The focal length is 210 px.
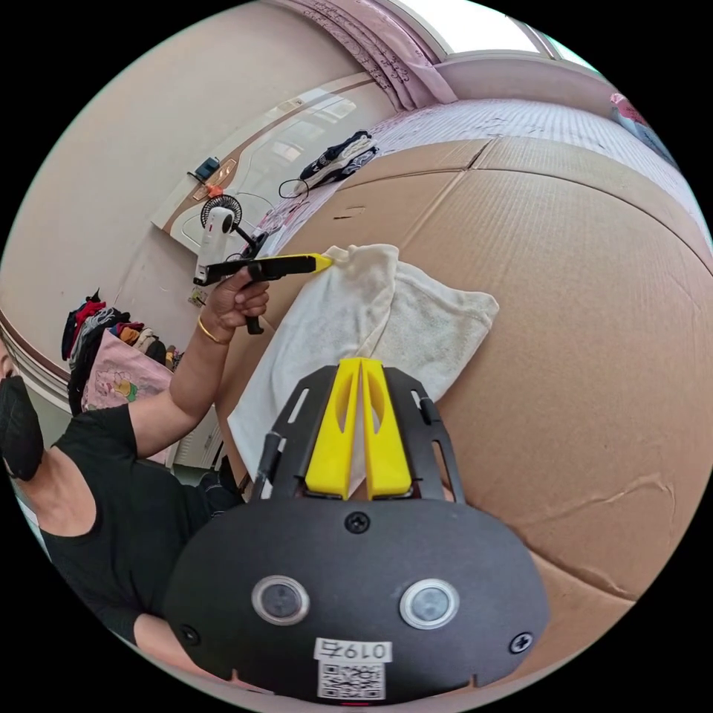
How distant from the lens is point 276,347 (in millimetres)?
436

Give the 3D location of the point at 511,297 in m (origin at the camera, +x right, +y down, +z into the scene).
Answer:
(0.208, -0.091, 0.231)

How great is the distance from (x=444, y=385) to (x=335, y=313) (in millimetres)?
239

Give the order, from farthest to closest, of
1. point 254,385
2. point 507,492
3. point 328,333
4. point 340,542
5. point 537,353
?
1. point 254,385
2. point 328,333
3. point 537,353
4. point 507,492
5. point 340,542

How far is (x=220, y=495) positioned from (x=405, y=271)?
77.2cm

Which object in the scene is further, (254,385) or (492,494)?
(254,385)

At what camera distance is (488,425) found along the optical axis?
7.92 inches

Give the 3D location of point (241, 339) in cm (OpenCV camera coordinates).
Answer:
(-41.0, -8.9, 66.4)

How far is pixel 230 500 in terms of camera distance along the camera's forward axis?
1.552 feet

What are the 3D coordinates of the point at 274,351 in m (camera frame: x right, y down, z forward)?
(-0.186, -0.028, 0.439)

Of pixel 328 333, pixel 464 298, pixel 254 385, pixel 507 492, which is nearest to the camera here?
pixel 507 492

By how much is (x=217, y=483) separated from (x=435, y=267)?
0.86 meters

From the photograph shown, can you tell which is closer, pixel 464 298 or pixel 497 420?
pixel 497 420

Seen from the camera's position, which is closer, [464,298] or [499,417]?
[499,417]

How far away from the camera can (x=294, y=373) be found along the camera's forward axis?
37.6 cm

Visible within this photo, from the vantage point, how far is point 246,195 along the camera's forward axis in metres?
1.14

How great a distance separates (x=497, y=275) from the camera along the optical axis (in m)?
0.25

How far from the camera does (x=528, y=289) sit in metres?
0.22

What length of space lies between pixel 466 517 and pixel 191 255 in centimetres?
208.7

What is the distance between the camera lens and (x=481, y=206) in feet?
1.02

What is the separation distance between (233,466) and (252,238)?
4.682ft

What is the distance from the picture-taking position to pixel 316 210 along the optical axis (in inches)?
33.25

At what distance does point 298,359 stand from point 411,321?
0.716 ft
